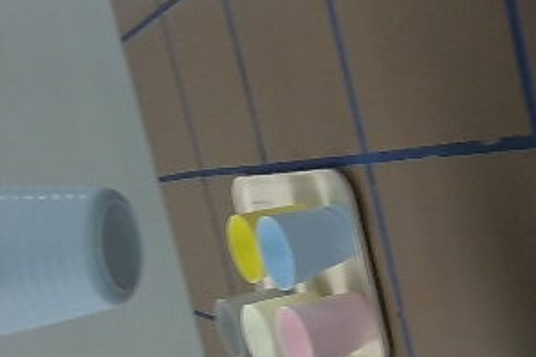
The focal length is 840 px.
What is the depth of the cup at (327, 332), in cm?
76.1
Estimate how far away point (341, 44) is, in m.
0.655
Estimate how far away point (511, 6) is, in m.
0.508
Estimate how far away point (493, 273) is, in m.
0.597
